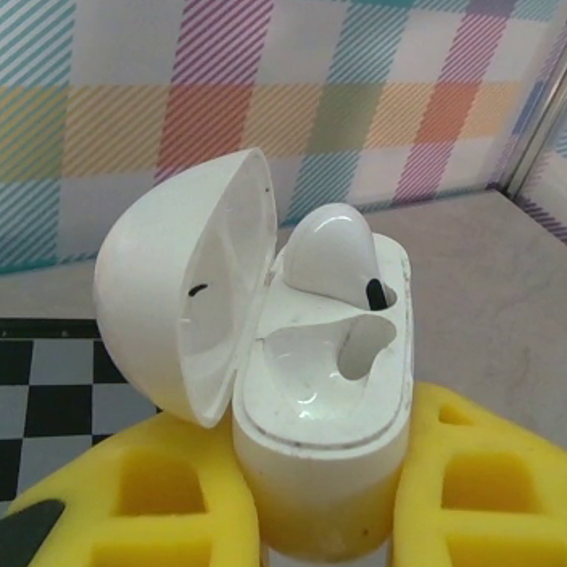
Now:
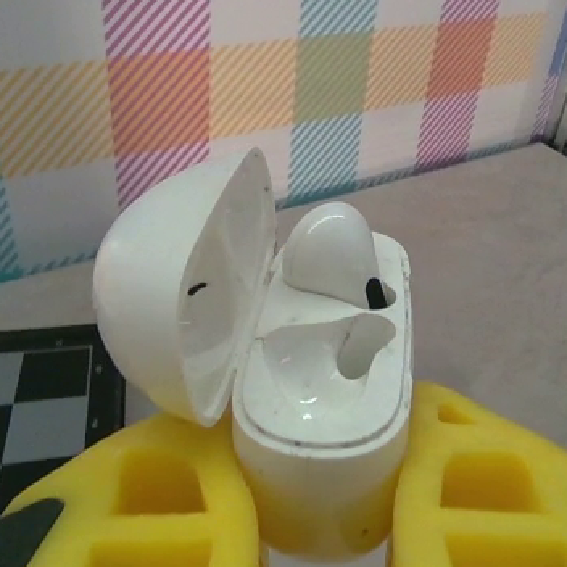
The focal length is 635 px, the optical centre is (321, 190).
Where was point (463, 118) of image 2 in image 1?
[438, 163]
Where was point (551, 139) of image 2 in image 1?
[505, 188]
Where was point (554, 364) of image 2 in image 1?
[508, 388]
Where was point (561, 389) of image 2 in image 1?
[513, 409]
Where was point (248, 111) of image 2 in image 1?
[272, 140]
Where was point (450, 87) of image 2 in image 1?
[434, 136]
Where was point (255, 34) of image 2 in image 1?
[292, 77]
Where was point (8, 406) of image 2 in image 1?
[89, 386]
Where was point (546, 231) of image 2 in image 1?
[502, 272]
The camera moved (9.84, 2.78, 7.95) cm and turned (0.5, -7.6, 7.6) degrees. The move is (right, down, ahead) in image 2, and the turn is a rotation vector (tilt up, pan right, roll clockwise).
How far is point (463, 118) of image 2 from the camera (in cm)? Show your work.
Match in image 1: (438, 163)
Lens distortion: small
With the camera's turn undone = (438, 163) rotated by (-0.5, 7.6, -7.6) degrees = (523, 146)
Parallax in x = 523 − 463 = 60 px
Pixels from centre = 523 − 321 = 202 px
Depth = (focal length × move right − pixels from centre × move ahead) ÷ parallax = (635 × 9.84 − 202 × 7.95) ÷ 60 = (6248.4 − 1605.9) ÷ 60 = 4642.5 ÷ 60 = 77.4 cm
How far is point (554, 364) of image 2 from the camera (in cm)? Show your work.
Match in image 1: (508, 388)
Lens distortion: small
With the camera's turn undone = (508, 388) rotated by (-0.5, 7.6, -7.6) degrees = (631, 371)
Parallax in x = 631 − 554 = 77 px
Pixels from centre = 631 − 321 = 310 px
Depth = (focal length × move right − pixels from centre × move ahead) ÷ parallax = (635 × 9.84 − 310 × 7.95) ÷ 77 = (6248.4 − 2464.5) ÷ 77 = 3783.9 ÷ 77 = 49.1 cm
